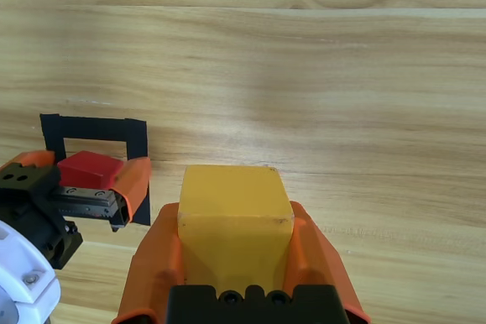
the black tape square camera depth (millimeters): 301
